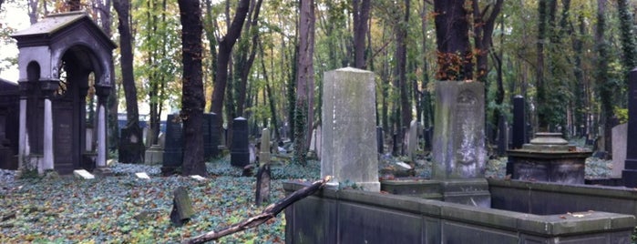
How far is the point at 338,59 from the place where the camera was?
47938mm

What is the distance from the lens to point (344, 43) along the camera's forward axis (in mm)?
44906

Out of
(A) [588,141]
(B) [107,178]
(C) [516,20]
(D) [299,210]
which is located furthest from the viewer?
(A) [588,141]

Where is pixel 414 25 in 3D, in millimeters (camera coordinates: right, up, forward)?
(5209, 5234, 30094)

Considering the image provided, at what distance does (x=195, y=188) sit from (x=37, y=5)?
29.2 m

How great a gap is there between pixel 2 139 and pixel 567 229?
21.1m

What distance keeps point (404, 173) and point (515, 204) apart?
7.35 metres

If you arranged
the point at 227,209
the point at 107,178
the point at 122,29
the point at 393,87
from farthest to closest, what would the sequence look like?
the point at 393,87 > the point at 122,29 > the point at 107,178 > the point at 227,209

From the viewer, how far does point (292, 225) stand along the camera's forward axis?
7066mm

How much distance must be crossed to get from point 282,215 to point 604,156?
64.4ft

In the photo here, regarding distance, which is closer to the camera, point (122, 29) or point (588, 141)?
point (122, 29)

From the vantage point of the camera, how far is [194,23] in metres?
15.2

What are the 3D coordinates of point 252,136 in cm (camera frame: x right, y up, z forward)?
(-555, -119, 4672)

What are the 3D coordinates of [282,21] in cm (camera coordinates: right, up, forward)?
(-271, 749, 4112)

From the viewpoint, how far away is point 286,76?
51062 mm

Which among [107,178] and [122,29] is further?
[122,29]

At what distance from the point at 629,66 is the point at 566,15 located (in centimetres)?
715

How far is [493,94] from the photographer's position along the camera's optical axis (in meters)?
37.9

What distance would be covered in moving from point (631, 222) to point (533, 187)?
3.13 m

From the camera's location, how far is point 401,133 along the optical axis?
30750 millimetres

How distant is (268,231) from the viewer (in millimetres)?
8086

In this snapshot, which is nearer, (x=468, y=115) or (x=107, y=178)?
(x=468, y=115)
